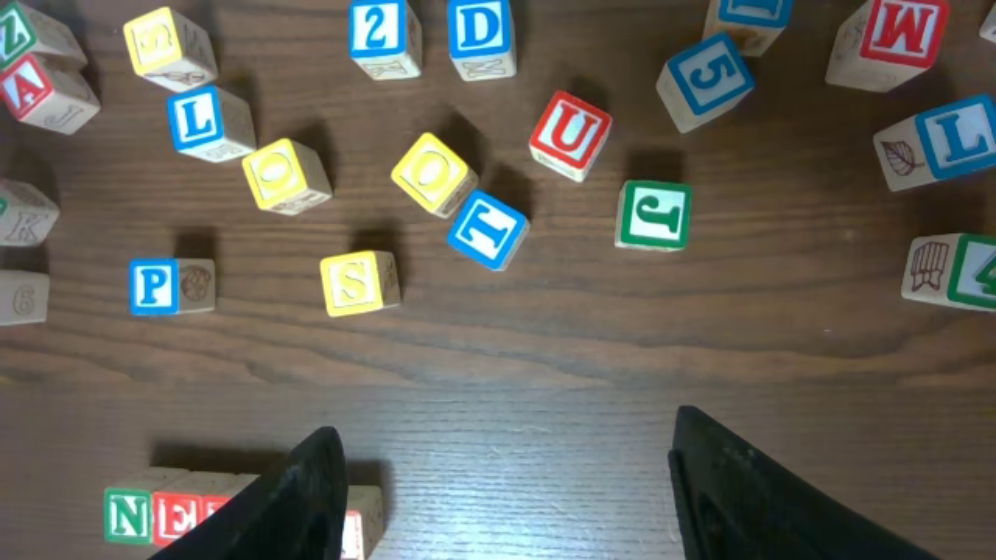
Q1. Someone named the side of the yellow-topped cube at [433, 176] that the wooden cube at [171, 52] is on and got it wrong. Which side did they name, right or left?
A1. right

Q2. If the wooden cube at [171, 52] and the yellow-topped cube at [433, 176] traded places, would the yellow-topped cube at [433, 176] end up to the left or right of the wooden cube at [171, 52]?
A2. left

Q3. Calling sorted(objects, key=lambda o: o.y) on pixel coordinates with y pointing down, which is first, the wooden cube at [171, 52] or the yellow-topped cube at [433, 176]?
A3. the wooden cube

